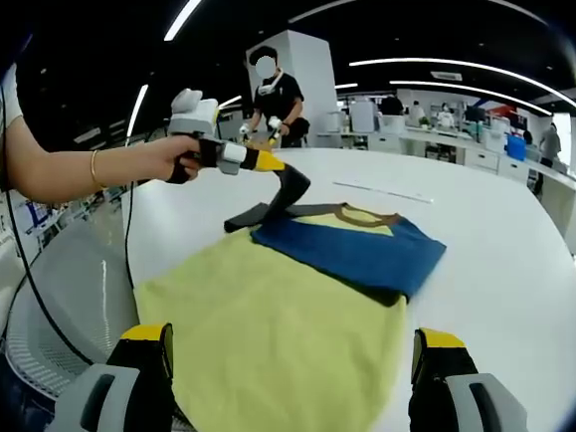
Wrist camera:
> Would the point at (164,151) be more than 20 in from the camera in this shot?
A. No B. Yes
A
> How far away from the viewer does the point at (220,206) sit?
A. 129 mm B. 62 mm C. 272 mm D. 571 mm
D
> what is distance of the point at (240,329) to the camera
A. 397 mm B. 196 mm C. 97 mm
B
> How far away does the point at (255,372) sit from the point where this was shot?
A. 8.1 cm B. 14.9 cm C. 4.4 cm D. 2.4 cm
B
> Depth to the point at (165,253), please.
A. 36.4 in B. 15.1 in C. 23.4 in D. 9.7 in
B
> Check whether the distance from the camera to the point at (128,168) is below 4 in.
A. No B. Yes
A
